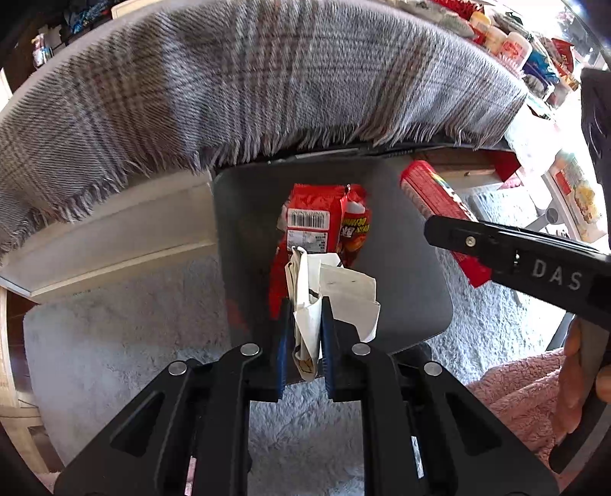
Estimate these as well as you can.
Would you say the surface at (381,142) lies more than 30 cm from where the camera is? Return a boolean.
false
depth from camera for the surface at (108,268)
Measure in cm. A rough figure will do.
31 cm
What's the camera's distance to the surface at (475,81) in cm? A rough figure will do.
16 cm
